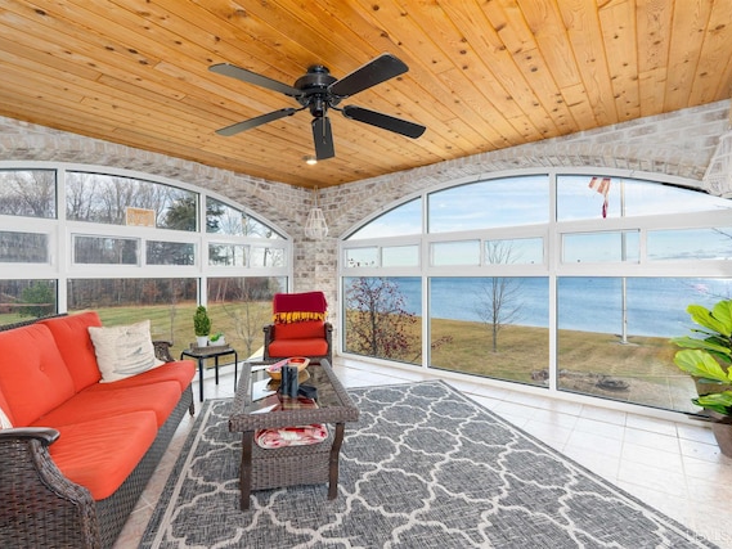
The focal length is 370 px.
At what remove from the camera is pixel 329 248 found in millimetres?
5978

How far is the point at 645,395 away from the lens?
3681 millimetres

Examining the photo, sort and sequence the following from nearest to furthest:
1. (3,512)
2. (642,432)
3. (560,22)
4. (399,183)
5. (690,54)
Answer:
(3,512)
(560,22)
(690,54)
(642,432)
(399,183)

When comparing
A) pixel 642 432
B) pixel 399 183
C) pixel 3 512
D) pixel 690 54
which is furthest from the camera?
pixel 399 183

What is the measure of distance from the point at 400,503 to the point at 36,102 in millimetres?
3803

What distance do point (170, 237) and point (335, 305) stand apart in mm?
2633

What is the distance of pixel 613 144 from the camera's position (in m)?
3.52

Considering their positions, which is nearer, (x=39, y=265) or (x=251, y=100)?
(x=251, y=100)

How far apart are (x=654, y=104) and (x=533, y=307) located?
2.20 meters

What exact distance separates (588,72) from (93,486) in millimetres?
3612

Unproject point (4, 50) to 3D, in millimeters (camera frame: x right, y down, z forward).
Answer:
(-2097, -1296, 2056)

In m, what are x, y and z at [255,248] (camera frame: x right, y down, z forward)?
(-1.65, -0.38, 5.43)

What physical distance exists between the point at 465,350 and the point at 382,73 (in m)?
3.84

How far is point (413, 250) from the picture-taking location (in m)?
5.29

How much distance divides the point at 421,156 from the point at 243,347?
3.54m

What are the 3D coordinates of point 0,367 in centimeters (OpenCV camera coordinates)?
(-204, 52, 198)

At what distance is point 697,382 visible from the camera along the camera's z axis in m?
3.08

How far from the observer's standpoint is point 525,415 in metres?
3.54

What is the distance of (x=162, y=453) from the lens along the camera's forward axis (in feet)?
8.13

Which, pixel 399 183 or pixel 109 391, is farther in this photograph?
pixel 399 183

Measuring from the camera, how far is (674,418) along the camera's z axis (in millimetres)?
3455

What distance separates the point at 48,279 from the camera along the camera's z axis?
341cm
